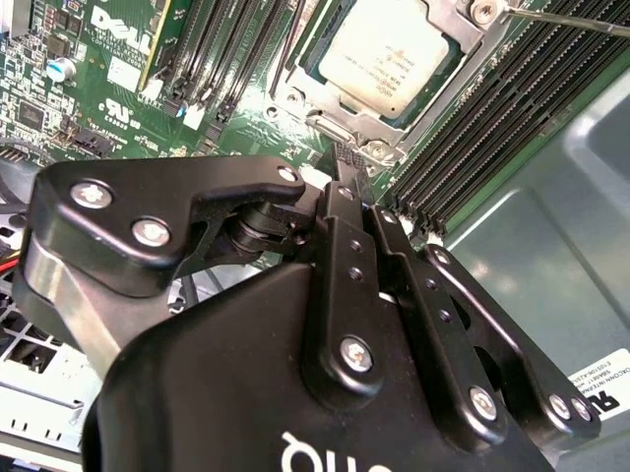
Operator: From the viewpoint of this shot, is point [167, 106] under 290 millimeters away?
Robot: yes
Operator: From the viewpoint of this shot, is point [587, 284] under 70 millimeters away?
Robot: no
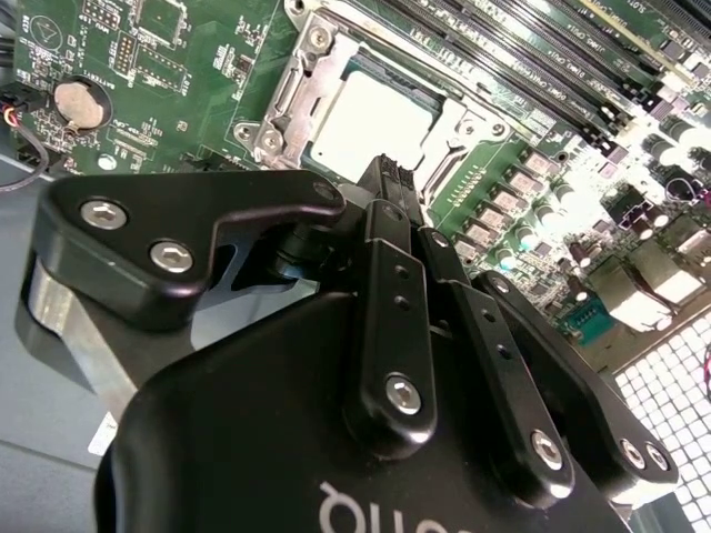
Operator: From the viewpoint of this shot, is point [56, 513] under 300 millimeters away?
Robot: yes
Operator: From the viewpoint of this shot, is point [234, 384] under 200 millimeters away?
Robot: yes
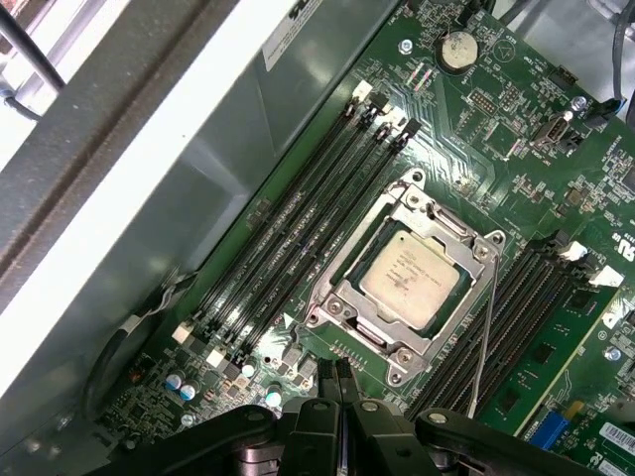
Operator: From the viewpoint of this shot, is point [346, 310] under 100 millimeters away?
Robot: no
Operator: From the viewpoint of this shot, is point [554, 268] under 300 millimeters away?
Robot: yes
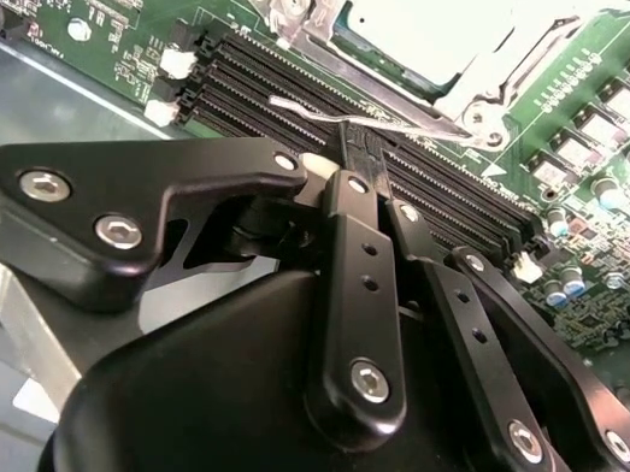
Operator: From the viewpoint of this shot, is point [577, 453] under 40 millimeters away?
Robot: no
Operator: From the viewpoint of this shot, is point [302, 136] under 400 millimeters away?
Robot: yes
